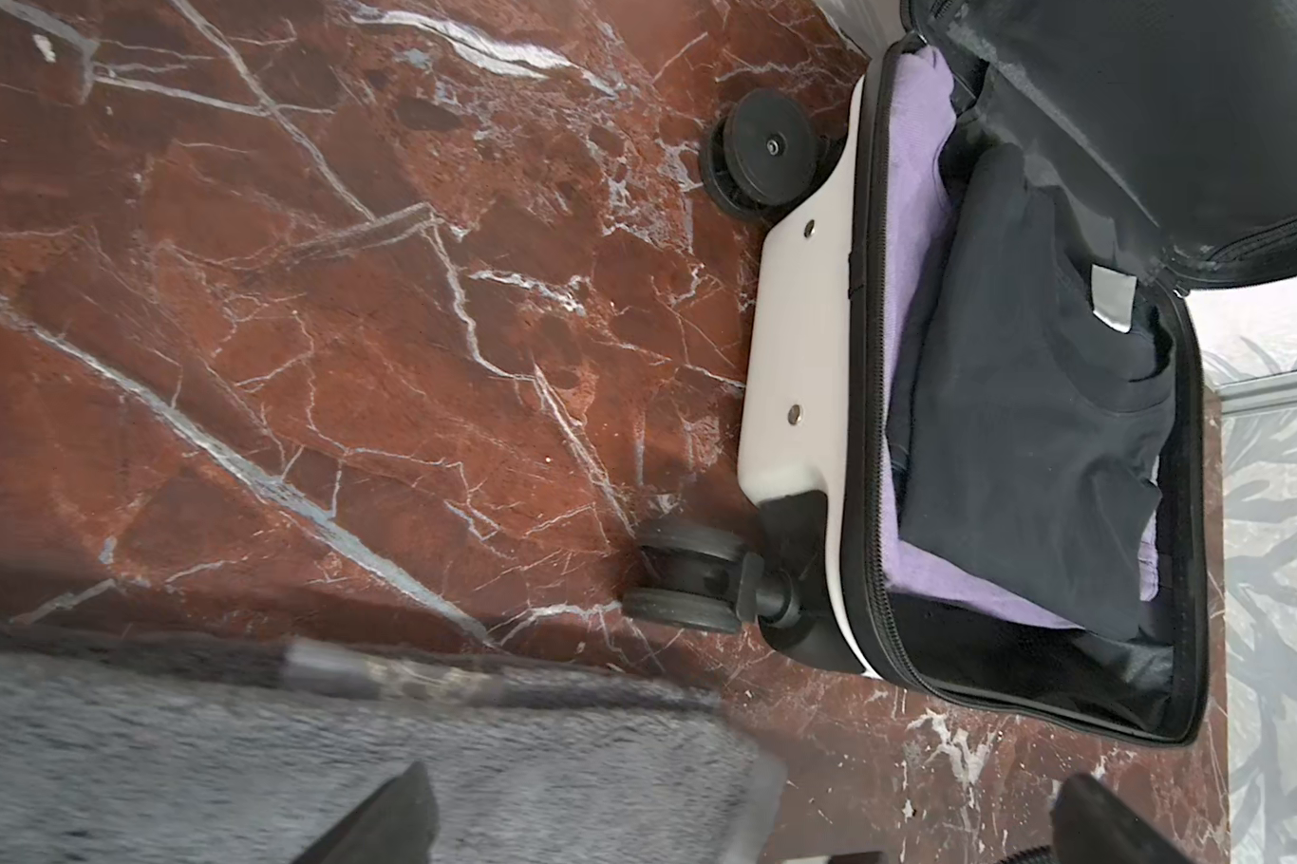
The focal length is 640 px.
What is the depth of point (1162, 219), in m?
0.459
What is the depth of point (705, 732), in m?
0.319
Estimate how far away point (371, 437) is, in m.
0.264
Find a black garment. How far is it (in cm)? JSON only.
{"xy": [1044, 396], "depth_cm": 40.1}
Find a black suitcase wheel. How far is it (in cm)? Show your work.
Pixel: (665, 606)
Edge pixels: (622, 599), (738, 619)
Apparent size = √((738 - 622)² + (619 - 599)²) = 118 px
Physical size ≈ 5.2 cm
Distance from the camera = focal length × physical size / apparent size = 640 × 5.2 / 118 = 28.2 cm
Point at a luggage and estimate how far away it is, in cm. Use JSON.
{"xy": [1286, 76], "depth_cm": 34.6}
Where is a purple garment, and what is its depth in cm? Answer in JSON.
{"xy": [918, 210], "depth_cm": 36.7}
